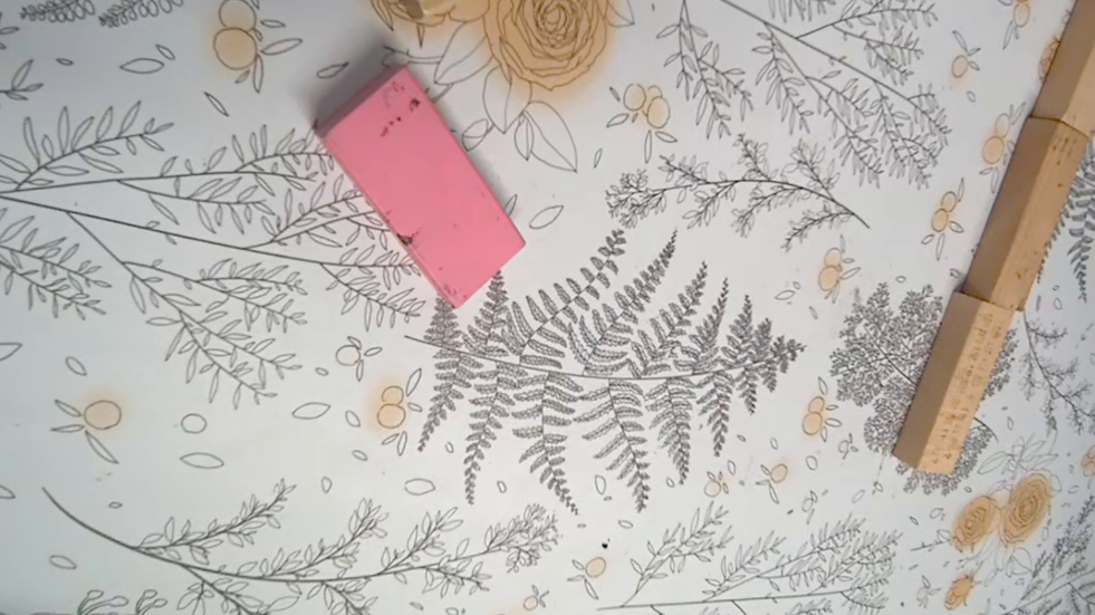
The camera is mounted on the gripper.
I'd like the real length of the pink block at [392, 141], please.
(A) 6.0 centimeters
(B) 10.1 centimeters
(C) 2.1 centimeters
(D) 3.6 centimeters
(A)
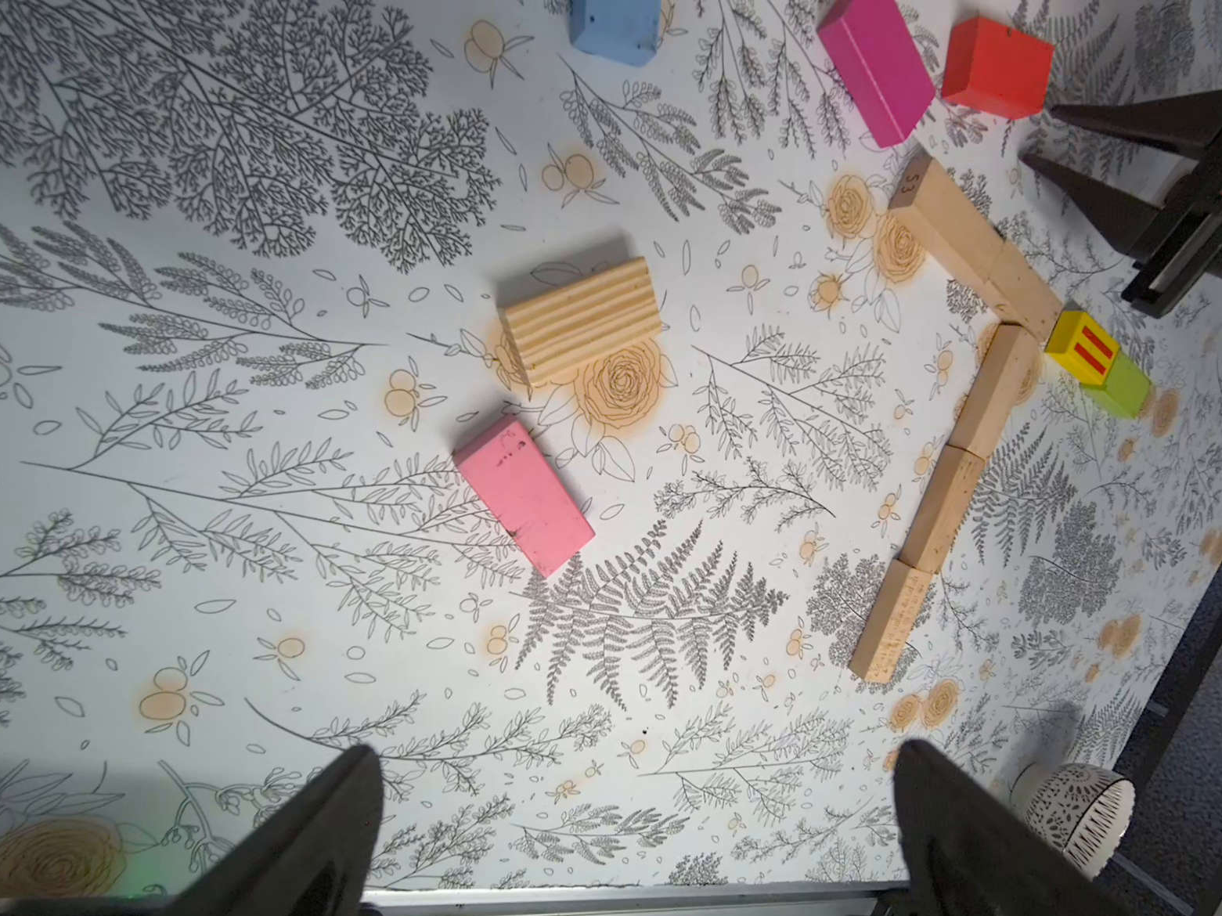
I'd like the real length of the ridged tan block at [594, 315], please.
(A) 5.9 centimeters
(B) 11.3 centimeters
(A)
